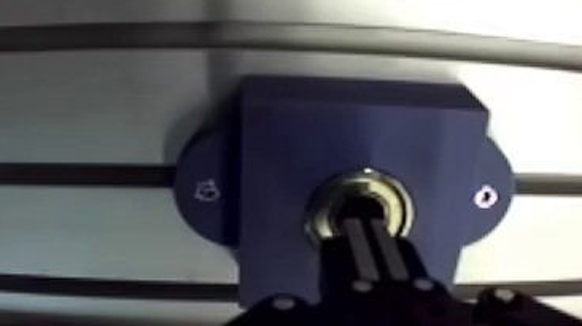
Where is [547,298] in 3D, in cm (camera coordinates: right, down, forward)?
(11.4, 5.8, 24.7)

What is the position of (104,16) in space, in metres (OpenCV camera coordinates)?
(-0.058, -0.047, 0.183)

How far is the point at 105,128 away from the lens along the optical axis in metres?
0.20

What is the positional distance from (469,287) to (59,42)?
18.3 centimetres

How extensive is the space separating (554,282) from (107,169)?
0.19 m

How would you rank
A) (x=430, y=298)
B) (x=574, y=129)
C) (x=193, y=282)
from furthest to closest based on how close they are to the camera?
(x=193, y=282)
(x=574, y=129)
(x=430, y=298)

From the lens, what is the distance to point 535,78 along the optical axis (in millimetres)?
201

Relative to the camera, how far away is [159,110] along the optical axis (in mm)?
198

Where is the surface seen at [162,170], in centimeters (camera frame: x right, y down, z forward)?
(-4.5, 0.3, 21.4)

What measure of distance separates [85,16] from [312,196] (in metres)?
0.09

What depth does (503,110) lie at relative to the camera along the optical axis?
0.21 metres

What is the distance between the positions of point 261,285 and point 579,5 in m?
0.14

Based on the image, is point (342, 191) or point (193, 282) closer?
point (342, 191)

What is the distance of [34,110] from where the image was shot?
0.640 feet

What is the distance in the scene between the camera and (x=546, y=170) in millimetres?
216

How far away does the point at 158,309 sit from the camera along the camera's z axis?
23.5 cm

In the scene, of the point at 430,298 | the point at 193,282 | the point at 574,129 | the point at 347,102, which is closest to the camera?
the point at 430,298

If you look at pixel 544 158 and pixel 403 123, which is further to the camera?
pixel 544 158

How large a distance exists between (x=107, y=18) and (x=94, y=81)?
0.02 metres

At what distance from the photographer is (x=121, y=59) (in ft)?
0.62

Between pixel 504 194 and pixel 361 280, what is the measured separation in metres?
0.09

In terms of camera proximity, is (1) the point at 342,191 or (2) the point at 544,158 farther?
(2) the point at 544,158

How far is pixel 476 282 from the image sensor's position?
0.24m
